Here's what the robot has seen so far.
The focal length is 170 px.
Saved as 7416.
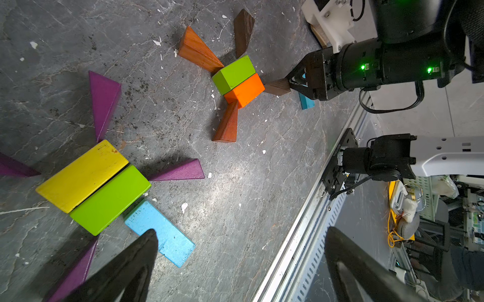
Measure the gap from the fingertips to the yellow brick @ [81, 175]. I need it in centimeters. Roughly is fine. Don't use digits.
fifteen centimetres
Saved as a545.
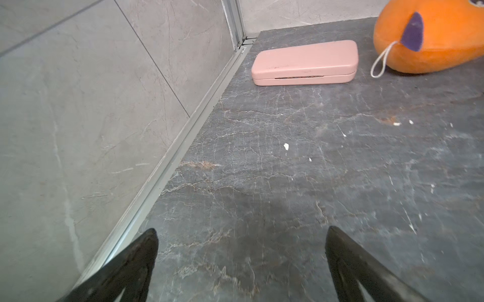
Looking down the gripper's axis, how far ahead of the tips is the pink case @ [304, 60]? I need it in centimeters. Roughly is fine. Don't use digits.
twenty-three centimetres
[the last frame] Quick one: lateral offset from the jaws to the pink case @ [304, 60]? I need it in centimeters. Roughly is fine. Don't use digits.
ten centimetres right
